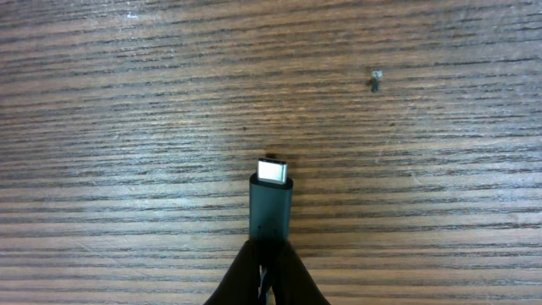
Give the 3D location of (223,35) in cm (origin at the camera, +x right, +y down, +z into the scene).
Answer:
(-1.0, -2.7, 6.2)

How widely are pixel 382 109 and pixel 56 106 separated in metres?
0.087

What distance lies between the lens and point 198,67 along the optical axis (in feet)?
0.218

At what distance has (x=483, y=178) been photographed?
74 mm

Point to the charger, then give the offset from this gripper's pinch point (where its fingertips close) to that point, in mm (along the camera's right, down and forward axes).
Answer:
(271,203), offset (1, -20, -14)

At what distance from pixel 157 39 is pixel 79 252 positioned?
0.091m

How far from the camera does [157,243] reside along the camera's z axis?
0.324 feet

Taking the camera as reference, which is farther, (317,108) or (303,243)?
(303,243)

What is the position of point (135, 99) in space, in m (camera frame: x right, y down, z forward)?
(-0.035, -0.014, 0.072)

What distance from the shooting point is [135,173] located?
0.275ft

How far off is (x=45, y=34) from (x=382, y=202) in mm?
99

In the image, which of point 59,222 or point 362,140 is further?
point 59,222

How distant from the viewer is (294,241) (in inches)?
3.61

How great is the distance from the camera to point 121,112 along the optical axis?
74 mm

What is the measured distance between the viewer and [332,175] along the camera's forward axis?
0.256ft

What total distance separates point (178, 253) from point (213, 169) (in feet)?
0.137

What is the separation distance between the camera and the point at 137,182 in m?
0.085
